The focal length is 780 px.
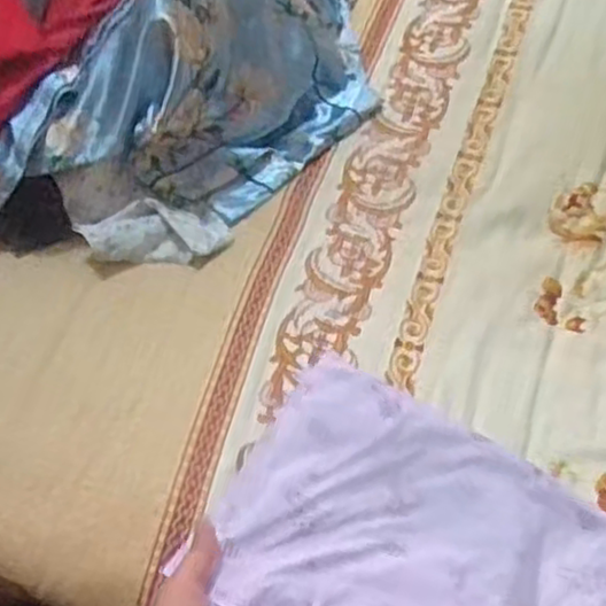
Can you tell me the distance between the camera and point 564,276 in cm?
71.8

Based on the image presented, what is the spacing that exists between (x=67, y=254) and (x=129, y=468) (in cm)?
24.5

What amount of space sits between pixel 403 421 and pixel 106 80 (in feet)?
1.303

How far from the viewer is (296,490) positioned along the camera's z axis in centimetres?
56.1

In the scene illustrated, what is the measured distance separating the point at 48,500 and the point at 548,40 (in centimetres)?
68.9

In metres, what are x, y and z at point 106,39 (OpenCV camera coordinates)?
(-0.175, -0.233, 0.695)

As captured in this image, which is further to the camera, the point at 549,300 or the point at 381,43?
the point at 381,43

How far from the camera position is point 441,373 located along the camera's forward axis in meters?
0.655

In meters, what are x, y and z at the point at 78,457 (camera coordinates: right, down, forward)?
(-0.185, 0.127, 0.626)

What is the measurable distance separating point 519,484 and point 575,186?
0.340 m

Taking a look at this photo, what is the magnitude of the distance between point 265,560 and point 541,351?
0.982 feet

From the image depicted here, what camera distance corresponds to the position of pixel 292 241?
2.419ft

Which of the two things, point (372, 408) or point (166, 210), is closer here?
point (372, 408)

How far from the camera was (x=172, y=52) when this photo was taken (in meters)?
0.687

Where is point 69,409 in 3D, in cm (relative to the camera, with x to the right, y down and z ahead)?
(-20.1, 9.1, 65.7)

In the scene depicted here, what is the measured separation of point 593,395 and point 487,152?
0.277 meters

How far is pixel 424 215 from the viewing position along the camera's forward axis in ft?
2.471

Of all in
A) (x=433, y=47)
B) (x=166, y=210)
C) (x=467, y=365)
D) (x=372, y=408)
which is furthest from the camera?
(x=433, y=47)

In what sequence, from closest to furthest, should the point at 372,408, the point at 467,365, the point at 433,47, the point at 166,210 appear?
the point at 372,408 → the point at 467,365 → the point at 166,210 → the point at 433,47

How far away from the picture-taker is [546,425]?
2.061 ft

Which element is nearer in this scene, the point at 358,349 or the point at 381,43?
the point at 358,349

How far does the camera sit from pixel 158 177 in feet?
2.519

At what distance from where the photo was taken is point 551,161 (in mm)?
791
